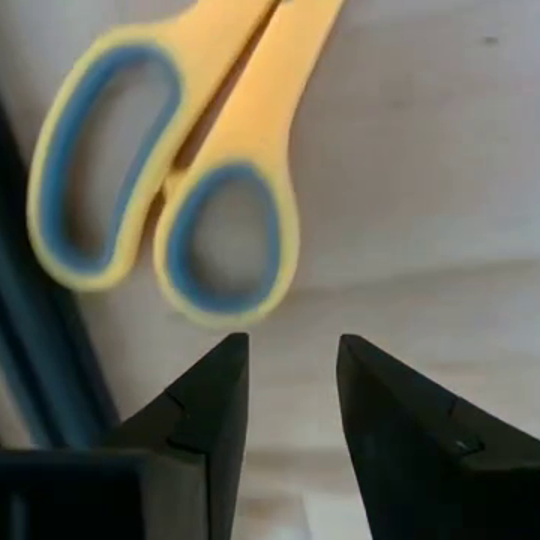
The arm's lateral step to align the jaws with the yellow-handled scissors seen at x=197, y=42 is 0.9 inches to the left.
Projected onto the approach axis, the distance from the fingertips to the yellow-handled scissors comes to 0.9 inches.
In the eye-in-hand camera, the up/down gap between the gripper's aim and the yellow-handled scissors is 2.6 inches up.
